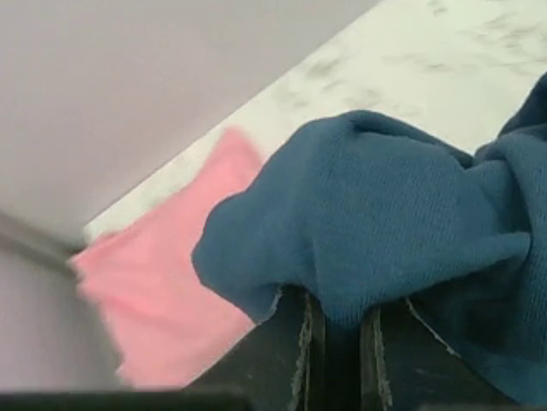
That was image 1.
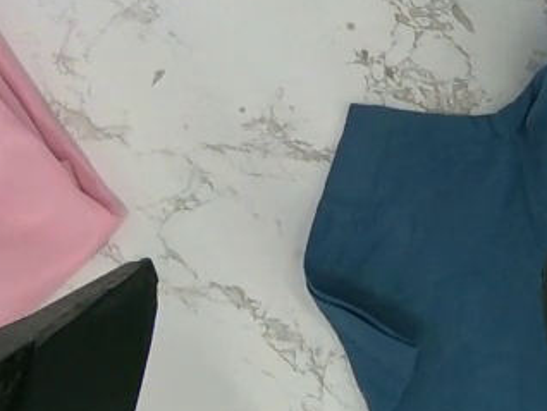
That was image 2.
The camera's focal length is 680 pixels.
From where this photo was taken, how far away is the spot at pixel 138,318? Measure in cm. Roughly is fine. Approximately 14 centimetres.
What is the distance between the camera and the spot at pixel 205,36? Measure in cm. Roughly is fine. 41 centimetres, roughly.
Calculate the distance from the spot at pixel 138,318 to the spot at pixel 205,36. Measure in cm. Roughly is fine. ~30 centimetres
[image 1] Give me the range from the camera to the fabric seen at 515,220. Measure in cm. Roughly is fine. 12 centimetres from the camera.
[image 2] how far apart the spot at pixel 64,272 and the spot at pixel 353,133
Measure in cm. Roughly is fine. I'd say 20 centimetres.
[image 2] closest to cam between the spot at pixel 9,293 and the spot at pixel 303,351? The spot at pixel 303,351, I think.
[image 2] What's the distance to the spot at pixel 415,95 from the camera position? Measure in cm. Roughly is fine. Maybe 36 centimetres.
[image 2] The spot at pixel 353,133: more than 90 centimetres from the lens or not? nope
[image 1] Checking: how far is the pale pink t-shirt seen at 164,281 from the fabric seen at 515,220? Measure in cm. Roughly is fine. Somewhere around 58 centimetres.
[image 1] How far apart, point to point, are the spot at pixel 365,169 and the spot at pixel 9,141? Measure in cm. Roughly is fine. Looks like 60 centimetres.
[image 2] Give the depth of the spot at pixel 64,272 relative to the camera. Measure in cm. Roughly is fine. It's about 44 centimetres away.
